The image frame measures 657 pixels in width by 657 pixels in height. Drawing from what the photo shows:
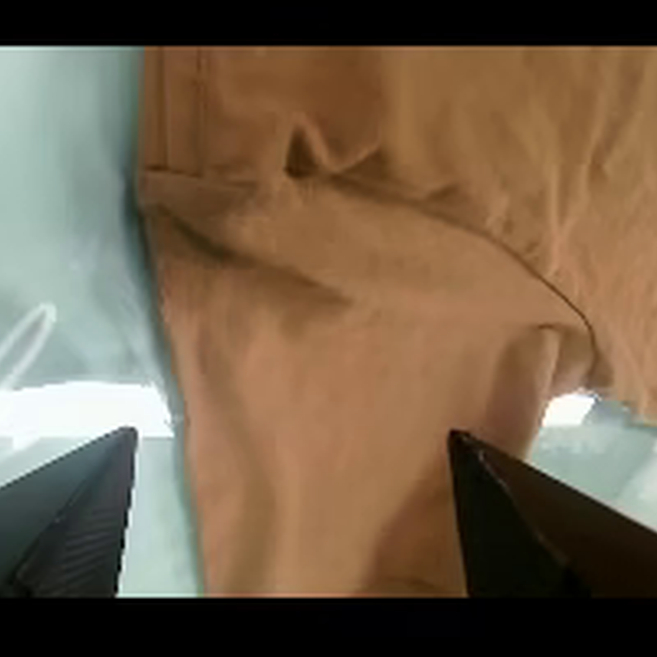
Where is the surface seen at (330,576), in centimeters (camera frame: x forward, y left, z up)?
(29.8, -0.1, -9.4)

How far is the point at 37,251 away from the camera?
0.523 ft

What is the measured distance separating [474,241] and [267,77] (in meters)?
0.095

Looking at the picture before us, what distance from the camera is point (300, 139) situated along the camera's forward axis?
0.182m

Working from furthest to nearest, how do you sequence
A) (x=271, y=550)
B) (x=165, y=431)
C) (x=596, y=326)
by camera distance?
1. (x=596, y=326)
2. (x=271, y=550)
3. (x=165, y=431)

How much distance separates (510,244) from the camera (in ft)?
0.835

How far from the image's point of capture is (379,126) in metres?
0.191

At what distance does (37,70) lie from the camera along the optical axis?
14.1cm

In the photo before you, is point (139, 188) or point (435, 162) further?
point (435, 162)

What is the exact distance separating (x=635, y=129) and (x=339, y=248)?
12.3 cm

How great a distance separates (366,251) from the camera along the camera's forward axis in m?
0.210

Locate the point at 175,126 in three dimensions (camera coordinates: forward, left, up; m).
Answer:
(0.163, 0.032, 0.042)

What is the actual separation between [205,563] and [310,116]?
0.473 ft

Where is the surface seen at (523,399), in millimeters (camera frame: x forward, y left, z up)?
(309, -76, -28)

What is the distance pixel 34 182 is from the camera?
5.96 inches

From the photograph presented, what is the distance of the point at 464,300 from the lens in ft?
0.826

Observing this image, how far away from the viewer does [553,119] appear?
23.3 cm

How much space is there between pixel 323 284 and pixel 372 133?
1.62 inches

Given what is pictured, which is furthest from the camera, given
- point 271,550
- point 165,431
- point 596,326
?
point 596,326

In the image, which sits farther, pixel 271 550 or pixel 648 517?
pixel 648 517

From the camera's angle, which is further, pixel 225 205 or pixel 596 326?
pixel 596 326

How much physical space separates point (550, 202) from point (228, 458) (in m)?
0.130

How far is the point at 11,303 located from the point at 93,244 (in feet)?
0.068
